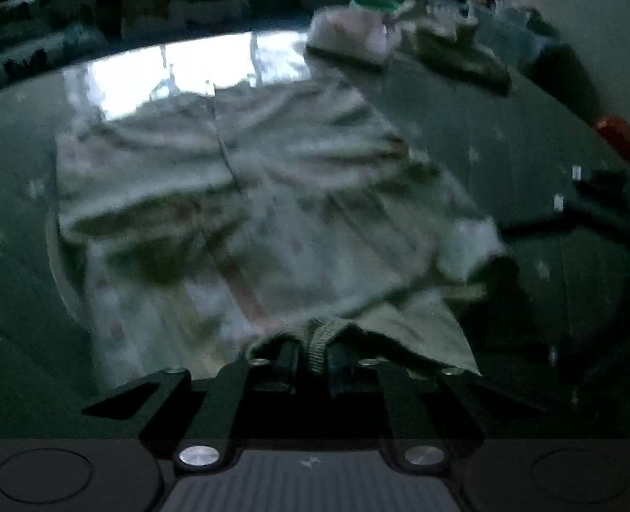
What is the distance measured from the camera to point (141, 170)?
308mm

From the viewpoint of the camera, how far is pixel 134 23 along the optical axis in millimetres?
1315

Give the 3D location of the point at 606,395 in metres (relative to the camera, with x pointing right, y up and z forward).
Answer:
(0.222, -0.108, 0.216)

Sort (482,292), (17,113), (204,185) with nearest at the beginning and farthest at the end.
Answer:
1. (482,292)
2. (204,185)
3. (17,113)

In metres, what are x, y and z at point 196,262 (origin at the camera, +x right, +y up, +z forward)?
(-0.076, -0.004, 0.239)

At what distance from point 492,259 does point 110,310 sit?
0.256m

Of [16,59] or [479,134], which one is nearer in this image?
[479,134]

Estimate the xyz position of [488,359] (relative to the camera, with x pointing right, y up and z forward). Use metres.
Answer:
(0.117, -0.069, 0.233)

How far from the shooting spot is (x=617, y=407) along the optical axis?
21.1cm

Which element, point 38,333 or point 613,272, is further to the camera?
point 613,272

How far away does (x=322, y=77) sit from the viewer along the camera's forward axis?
44.8cm

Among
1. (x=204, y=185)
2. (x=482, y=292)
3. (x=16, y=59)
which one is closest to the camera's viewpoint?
(x=482, y=292)

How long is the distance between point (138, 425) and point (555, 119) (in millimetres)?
667

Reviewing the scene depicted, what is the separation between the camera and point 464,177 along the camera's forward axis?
1.167ft

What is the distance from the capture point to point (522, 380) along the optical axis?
0.224 metres

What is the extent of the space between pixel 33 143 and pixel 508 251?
1.526 ft

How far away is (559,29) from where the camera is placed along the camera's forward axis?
1.282 meters

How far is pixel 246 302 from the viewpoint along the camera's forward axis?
22.3 centimetres

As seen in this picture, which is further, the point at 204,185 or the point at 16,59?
the point at 16,59

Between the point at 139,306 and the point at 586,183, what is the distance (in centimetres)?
29.6

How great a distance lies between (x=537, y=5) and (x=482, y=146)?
5.426 feet

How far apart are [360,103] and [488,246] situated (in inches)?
8.98

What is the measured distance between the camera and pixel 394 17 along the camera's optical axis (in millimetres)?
571
